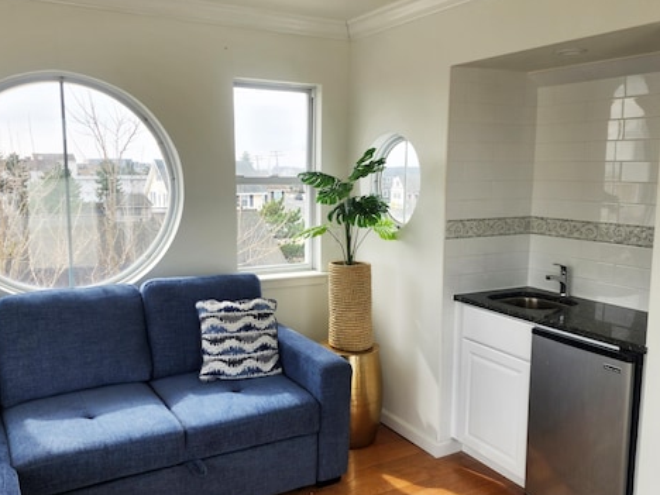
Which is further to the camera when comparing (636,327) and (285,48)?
(285,48)

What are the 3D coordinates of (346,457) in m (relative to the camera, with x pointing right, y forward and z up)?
(0.08, 2.91, -1.05)

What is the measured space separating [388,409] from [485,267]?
110 cm

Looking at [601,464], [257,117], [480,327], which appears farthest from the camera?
[257,117]

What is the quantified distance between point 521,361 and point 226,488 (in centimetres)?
151

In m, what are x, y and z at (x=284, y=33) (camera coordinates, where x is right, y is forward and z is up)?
(-0.29, 3.54, 1.32)

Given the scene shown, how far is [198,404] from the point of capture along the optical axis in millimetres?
2640

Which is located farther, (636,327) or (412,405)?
(412,405)

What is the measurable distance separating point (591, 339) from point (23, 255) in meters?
2.83

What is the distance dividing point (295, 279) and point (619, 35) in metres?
2.19

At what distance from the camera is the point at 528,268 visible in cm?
351

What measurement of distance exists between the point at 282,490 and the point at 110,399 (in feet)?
3.01

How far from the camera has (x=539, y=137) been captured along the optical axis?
339 centimetres

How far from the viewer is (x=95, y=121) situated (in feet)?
10.4

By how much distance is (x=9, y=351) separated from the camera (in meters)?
2.63

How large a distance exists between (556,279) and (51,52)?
9.72ft

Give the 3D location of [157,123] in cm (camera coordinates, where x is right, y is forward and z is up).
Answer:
(-99, 325, 71)

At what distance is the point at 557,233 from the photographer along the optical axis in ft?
10.9

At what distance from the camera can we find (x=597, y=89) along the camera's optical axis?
10.1ft

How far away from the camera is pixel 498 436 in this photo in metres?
3.01

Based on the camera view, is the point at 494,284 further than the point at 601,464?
Yes

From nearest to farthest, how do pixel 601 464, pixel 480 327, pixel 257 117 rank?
pixel 601 464
pixel 480 327
pixel 257 117

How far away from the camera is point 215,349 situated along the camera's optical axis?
2.95m
